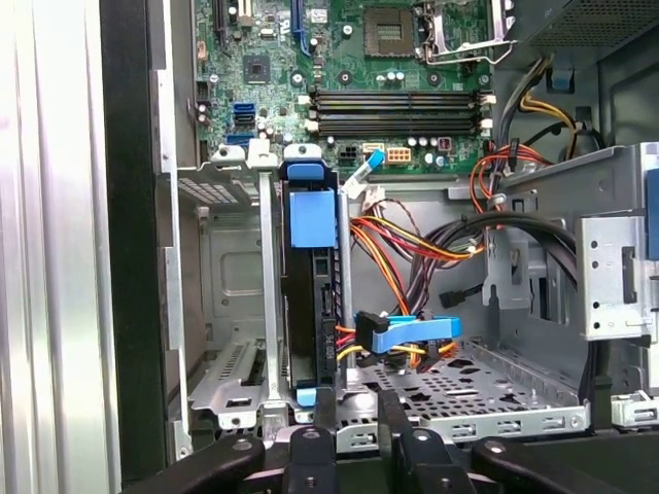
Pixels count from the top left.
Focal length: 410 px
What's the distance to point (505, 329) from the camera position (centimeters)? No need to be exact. 34 cm
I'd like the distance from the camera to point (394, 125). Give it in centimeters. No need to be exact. 33 cm
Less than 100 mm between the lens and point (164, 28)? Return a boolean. false
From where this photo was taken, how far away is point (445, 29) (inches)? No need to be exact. 13 in
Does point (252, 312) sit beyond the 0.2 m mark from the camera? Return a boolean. true
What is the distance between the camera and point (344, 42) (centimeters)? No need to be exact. 33 cm
